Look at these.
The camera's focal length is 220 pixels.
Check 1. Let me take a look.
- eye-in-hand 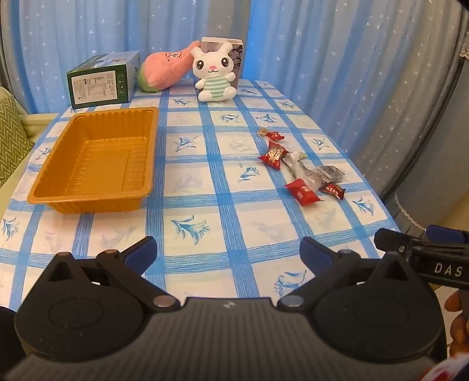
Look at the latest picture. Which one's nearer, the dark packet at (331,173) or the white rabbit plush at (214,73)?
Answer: the dark packet
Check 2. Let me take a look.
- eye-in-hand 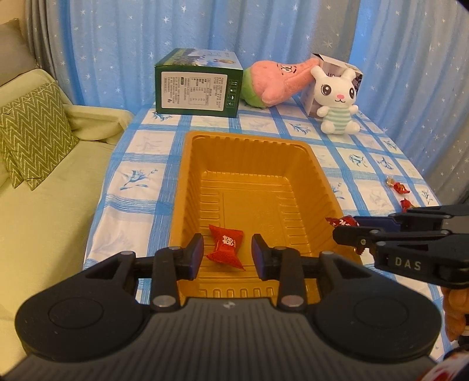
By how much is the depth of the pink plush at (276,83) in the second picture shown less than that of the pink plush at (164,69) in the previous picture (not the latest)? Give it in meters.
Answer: 0.08 m
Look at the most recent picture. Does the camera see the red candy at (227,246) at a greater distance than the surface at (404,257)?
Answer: yes
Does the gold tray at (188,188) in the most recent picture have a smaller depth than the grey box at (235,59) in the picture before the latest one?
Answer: yes
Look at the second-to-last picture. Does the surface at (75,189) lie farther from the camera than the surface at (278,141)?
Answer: no
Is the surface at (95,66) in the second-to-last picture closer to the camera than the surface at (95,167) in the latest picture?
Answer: yes
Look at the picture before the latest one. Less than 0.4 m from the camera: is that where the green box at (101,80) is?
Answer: no
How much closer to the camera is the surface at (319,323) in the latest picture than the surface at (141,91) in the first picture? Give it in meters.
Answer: 0.61 m
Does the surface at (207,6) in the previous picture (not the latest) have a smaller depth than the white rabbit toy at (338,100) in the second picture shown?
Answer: no
